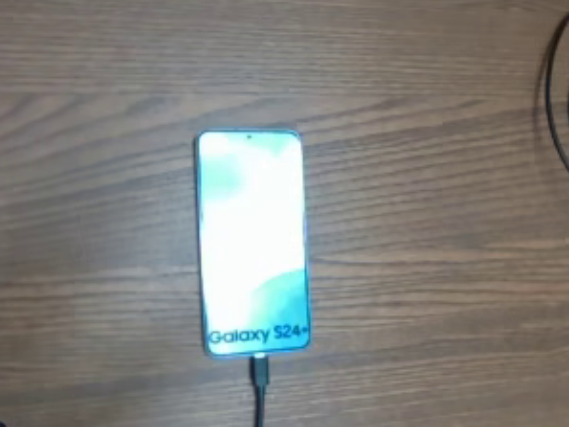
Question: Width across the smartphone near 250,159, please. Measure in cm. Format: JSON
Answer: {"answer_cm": 7.5}

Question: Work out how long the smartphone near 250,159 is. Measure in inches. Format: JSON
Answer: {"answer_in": 6.2}

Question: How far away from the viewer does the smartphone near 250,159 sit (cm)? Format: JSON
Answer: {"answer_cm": 44.6}

